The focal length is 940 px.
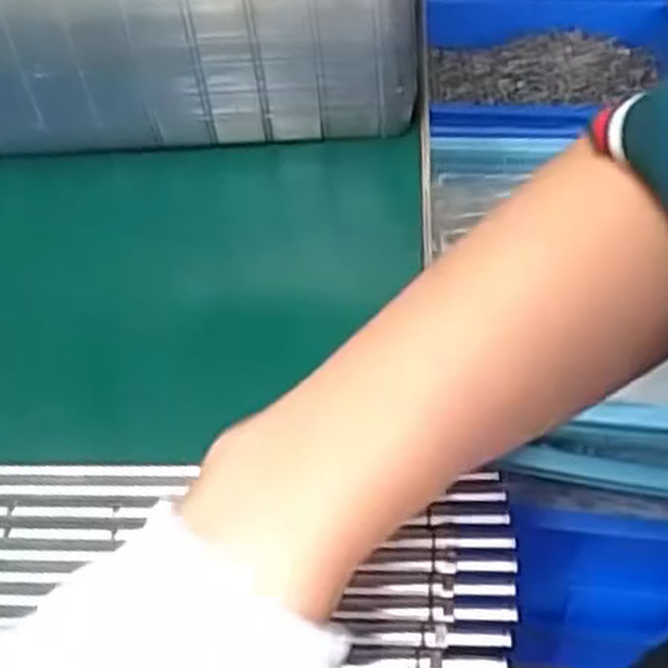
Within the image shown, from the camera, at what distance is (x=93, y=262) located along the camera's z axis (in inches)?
20.39

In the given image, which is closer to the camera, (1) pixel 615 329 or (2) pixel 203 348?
(1) pixel 615 329

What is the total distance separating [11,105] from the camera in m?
0.44

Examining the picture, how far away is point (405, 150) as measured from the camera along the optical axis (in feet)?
1.54

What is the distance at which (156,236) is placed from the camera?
1.654ft

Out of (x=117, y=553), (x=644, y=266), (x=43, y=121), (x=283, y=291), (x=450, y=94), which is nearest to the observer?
(x=117, y=553)

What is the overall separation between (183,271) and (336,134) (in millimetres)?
121

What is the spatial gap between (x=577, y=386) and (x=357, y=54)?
0.640 feet

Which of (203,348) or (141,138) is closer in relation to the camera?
(141,138)

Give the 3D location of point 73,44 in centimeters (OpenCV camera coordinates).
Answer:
(-11.9, -13.2, 41.7)

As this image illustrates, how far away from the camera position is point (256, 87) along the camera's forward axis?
0.44 m

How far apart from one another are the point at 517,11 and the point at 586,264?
4.222 feet

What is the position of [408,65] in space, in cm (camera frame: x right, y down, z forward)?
(3.5, -12.5, 43.1)

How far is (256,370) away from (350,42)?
21.8 cm

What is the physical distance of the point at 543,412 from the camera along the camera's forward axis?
0.30m

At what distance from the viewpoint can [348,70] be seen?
1.410 feet

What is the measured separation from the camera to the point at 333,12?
0.41 m

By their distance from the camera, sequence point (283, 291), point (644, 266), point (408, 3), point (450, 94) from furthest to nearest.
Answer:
1. point (450, 94)
2. point (283, 291)
3. point (408, 3)
4. point (644, 266)

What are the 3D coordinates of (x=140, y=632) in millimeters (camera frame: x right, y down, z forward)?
(-51, 78, 252)

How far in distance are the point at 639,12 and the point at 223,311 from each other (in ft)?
3.92

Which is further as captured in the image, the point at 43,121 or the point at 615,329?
the point at 43,121

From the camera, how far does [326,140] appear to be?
1.521 ft

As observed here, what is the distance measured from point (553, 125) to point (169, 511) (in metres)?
1.12
